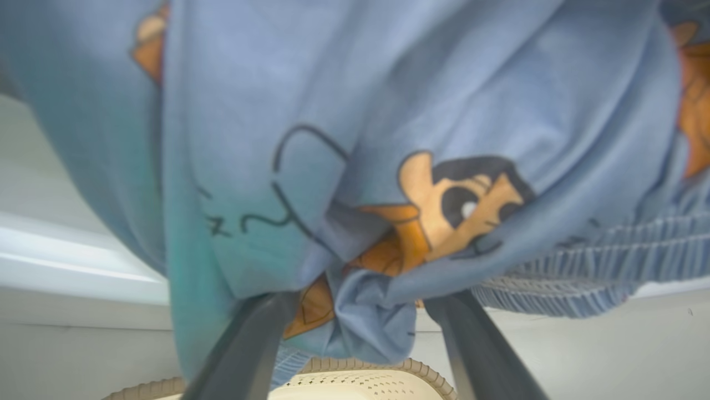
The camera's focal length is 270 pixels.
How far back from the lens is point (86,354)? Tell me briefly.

19.6 centimeters.

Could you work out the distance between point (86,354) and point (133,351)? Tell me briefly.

3.3 centimeters or so.

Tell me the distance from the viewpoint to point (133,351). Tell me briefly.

Somewhere near 20.7 centimeters.

